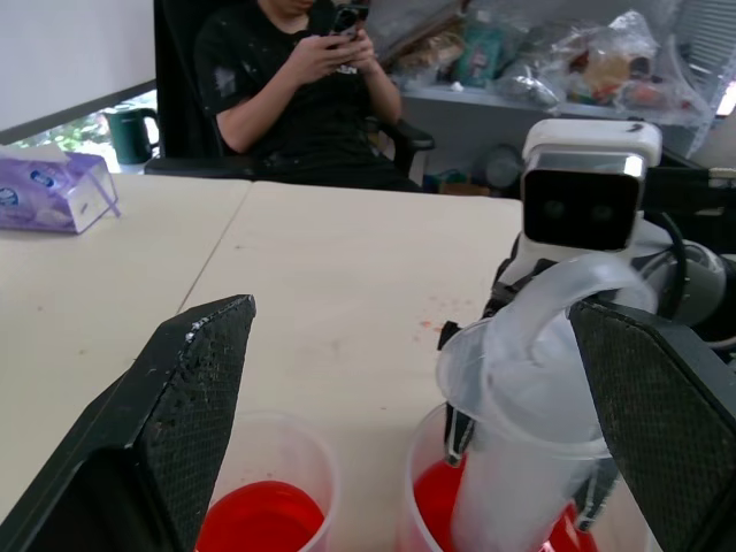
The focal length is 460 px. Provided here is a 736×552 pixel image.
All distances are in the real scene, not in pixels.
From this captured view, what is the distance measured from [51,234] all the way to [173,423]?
1.780ft

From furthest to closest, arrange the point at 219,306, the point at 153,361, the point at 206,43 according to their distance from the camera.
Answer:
the point at 206,43
the point at 219,306
the point at 153,361

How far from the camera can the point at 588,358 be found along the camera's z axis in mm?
93

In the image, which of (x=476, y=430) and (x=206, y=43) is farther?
(x=206, y=43)

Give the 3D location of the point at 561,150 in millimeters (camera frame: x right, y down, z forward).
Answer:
(73, -49, 171)

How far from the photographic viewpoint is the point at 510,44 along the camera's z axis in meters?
1.41

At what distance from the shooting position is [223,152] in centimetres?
108.4

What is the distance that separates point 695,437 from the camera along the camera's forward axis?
2.48 inches

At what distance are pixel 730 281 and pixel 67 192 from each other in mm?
588

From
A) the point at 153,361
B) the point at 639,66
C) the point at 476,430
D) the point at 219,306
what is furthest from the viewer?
the point at 639,66

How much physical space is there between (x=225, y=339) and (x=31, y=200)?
51.3cm

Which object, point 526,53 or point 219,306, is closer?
point 219,306

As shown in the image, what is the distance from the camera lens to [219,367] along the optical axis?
0.08 meters

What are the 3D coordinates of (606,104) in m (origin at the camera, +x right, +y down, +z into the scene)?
(0.738, -0.545, 1.386)

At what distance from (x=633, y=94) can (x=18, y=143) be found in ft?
5.26

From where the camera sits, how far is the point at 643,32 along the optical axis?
1.32m

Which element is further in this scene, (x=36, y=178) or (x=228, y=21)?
(x=228, y=21)

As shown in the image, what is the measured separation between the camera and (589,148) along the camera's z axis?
0.547 feet

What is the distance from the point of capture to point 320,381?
0.35m

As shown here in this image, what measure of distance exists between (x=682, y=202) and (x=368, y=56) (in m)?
0.90

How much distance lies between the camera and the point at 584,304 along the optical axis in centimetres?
9.6

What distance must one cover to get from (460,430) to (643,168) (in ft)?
0.38

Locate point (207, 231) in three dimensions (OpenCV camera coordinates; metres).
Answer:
(-0.185, -0.056, 0.528)
